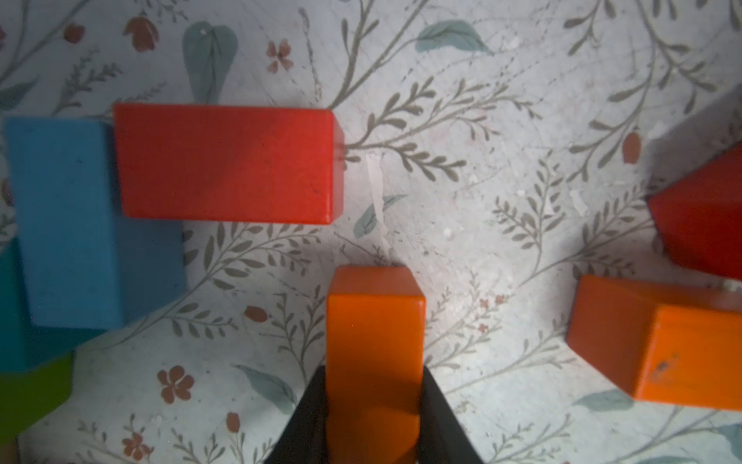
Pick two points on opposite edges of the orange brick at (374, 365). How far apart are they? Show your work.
Actual size ≈ 2.8 cm
Edge pixels: (326, 364), (423, 366)
Size in the image = sqrt((423 - 326)^2 + (366 - 364)^2) = 97 px
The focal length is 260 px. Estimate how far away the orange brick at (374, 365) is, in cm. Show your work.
Distance from the camera = focal length * actual size / size in the image = 260 * 2.8 / 97 = 7.5 cm
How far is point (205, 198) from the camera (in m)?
0.070
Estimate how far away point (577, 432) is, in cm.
11.1
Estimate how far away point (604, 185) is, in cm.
9.7
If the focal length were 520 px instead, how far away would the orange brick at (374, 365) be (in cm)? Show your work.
Distance from the camera = focal length * actual size / size in the image = 520 * 2.8 / 97 = 15.0 cm
